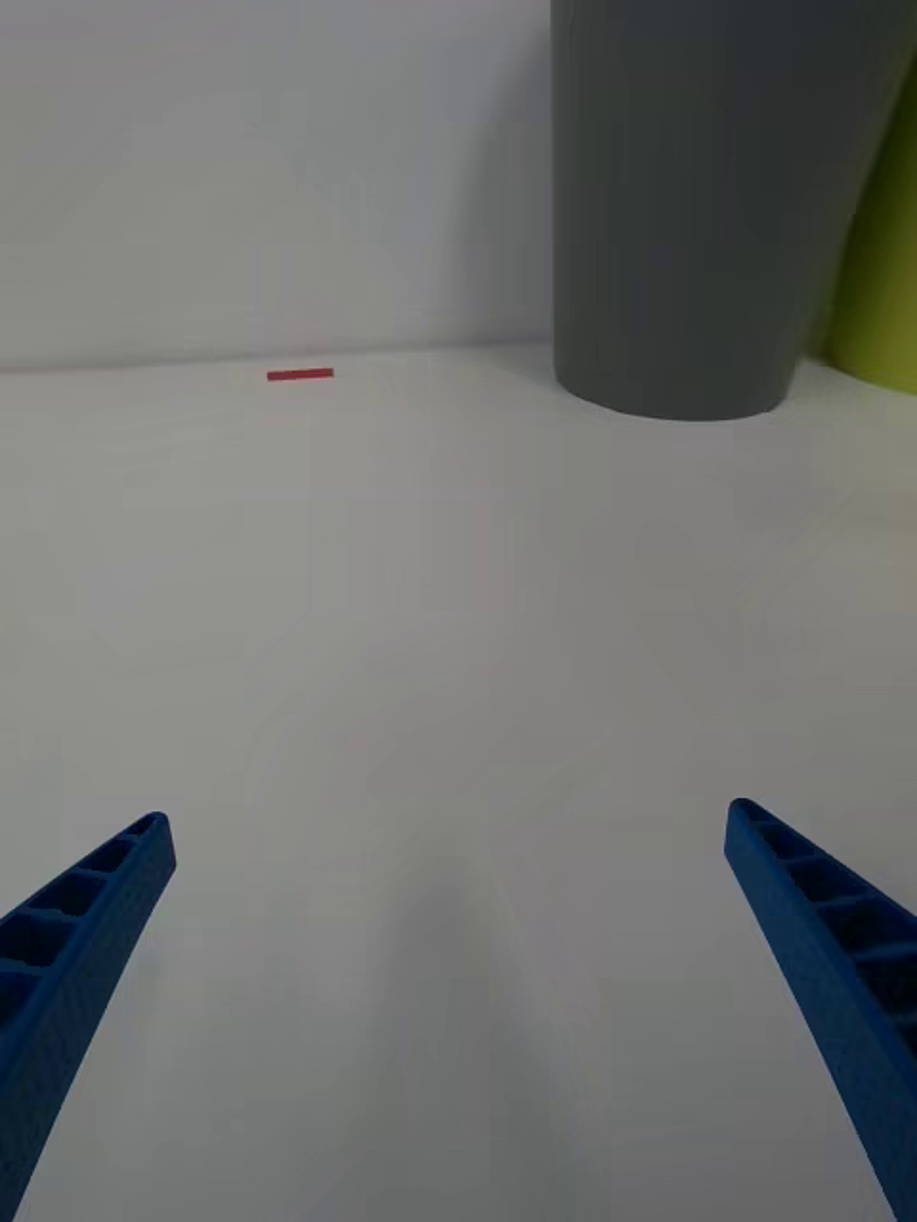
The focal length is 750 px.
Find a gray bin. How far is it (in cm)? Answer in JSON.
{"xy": [715, 201], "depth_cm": 38.7}
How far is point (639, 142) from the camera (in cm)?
37.9
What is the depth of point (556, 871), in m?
0.20
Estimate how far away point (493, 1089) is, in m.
0.16
